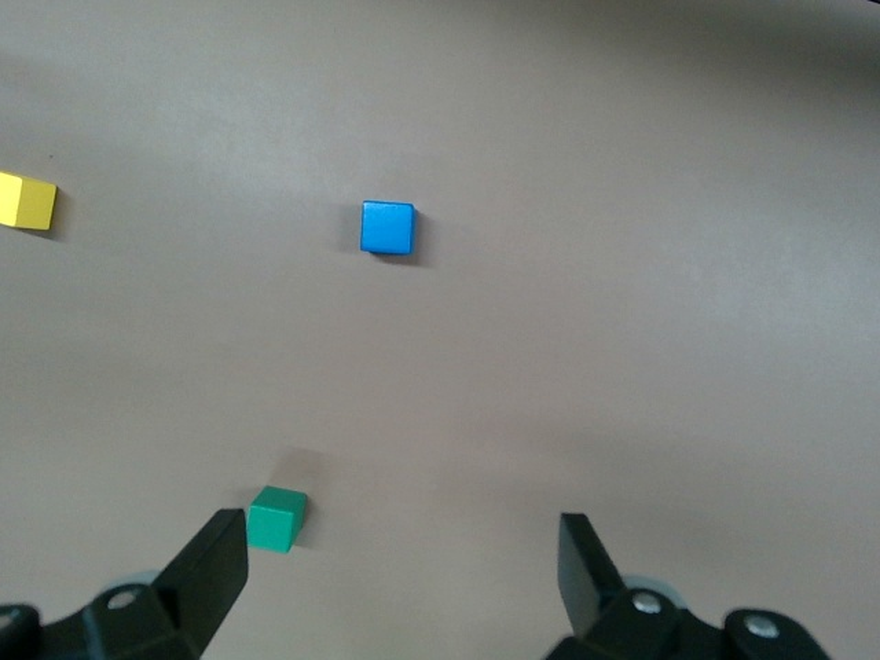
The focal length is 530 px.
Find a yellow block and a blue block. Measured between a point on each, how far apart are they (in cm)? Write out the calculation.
Yellow block: at (25, 198), depth ≈ 53.4 cm
Blue block: at (387, 220), depth ≈ 52.4 cm
Gap across the image ≈ 36.9 cm
Depth gap = 53.4 - 52.4 = 1.0 cm
Straight-line distance = √(gap across the image² + depth gap²) = √(36.9² + 1.0²) = 36.9 cm
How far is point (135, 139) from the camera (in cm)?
56.2
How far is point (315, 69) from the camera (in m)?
0.55
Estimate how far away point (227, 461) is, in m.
0.61
